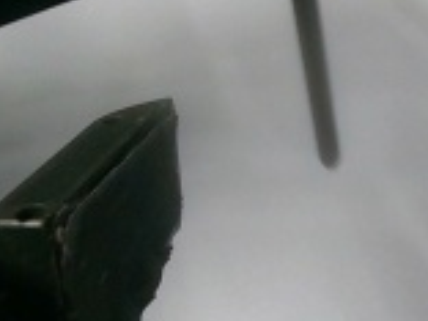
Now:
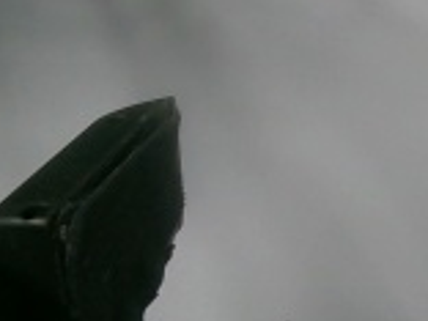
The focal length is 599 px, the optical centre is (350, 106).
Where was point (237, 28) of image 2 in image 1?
[314, 187]
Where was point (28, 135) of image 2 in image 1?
out of view
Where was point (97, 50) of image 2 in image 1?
hidden
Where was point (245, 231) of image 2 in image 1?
out of view
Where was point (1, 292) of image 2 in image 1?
on the gripper
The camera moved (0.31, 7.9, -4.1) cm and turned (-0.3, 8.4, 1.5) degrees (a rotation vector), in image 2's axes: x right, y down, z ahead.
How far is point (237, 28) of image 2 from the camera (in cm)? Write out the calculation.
Same point in image 1: (314, 187)
Lens distortion: small
Corrected for the turn = (314, 187) rotated by (0.3, -8.4, -1.5) degrees = (227, 187)
Shift in y = 187 - 28 = 159 px
Pixels from centre = 187 - 106 = 81 px
Depth = (focal length * move down - pixels from centre * move ahead) / shift = (599 * 7.9 - 81 * (-4.1)) / 159 = (4732.1 - (-332.1)) / 159 = 5064.2 / 159 = 31.9 cm
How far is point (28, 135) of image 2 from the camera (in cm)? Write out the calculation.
Same point in image 1: out of view, so can't triangulate
Estimated depth: about 27.1 cm
